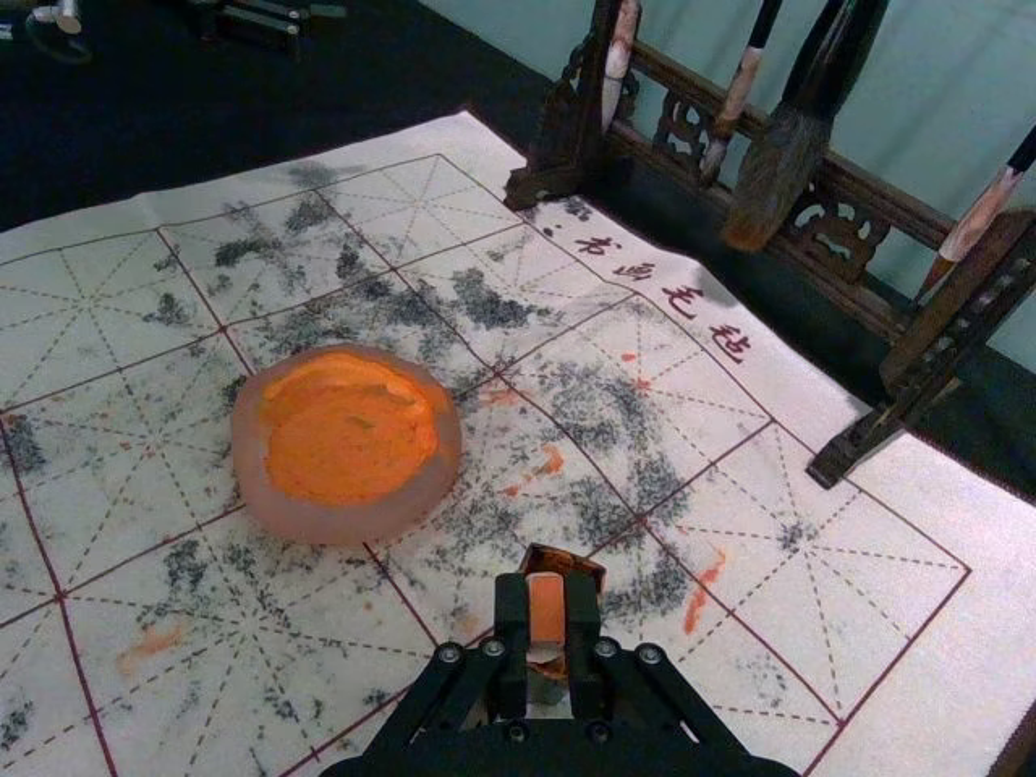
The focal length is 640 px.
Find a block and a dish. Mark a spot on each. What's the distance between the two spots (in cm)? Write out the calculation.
Block: pixel (546, 612), depth ≈ 15.0 cm
Dish: pixel (343, 442), depth ≈ 26.6 cm
Difference across the image ≈ 8.4 cm
Depth difference = 26.6 - 15.0 = 11.6 cm
Distance = √(difference across the image² + depth difference²) = √(8.4² + 11.6²) = 14.3 cm
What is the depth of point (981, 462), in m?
0.306
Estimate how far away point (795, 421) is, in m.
0.314
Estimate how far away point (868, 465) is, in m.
0.299
